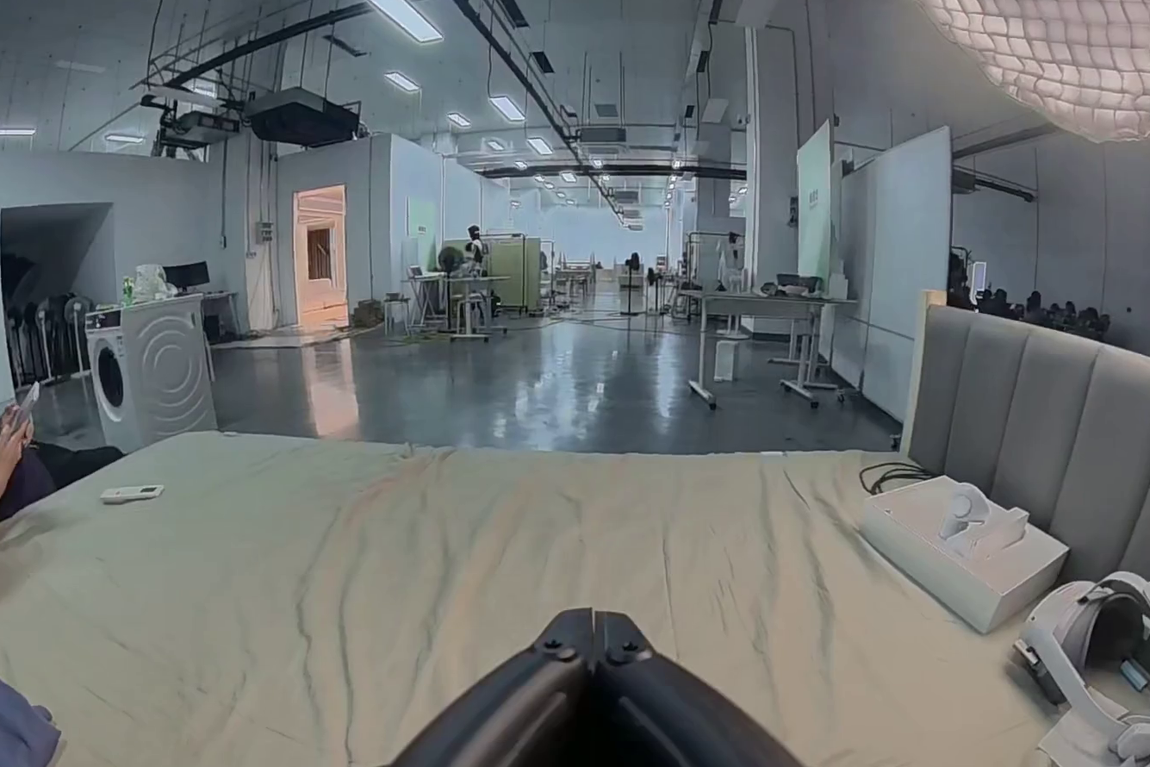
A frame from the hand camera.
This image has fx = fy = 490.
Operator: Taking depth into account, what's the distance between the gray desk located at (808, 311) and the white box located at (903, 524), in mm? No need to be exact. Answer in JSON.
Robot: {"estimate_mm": 2950}
